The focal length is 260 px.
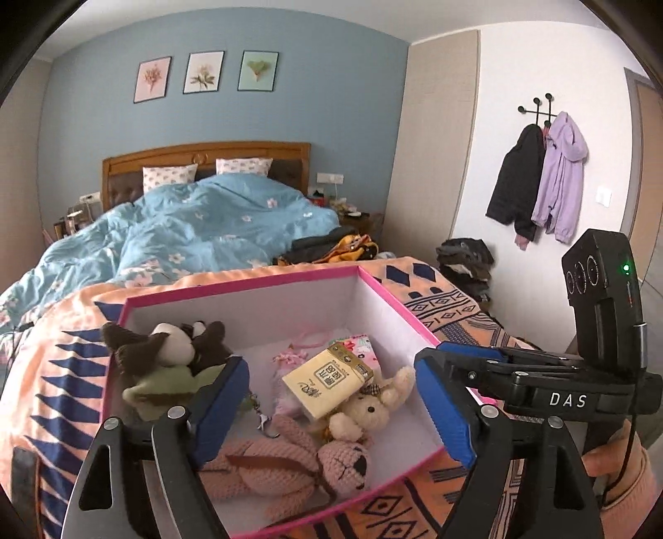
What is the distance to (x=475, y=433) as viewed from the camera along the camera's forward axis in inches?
2.45

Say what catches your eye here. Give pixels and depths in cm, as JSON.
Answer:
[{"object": "pink knitted bear", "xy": [290, 464], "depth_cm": 15.9}, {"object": "cream bear", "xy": [369, 411], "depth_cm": 22.6}, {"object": "yellow tissue pack", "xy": [327, 382], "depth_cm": 23.0}, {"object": "open box", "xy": [375, 286], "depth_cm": 31.3}]

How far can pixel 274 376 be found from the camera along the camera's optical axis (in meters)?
0.299

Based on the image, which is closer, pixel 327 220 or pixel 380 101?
pixel 327 220

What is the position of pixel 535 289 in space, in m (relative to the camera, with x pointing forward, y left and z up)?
(1.184, -1.210, 0.018)

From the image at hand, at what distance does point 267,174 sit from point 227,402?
203.5 cm

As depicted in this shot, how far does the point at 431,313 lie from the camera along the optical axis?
458 millimetres

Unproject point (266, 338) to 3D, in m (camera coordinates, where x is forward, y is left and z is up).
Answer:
(0.336, 0.092, -0.062)

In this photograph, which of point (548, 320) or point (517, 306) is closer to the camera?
point (548, 320)

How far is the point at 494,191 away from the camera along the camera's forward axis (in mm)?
1330

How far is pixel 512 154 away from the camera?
3.688 feet

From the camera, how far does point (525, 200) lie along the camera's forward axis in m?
1.060

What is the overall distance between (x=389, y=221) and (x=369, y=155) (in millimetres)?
693

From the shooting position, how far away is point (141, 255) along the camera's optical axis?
629 mm

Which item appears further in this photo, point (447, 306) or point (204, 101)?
point (204, 101)

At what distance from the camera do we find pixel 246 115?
1604mm

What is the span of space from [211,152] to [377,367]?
6.712ft

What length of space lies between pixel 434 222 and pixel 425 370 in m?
2.070
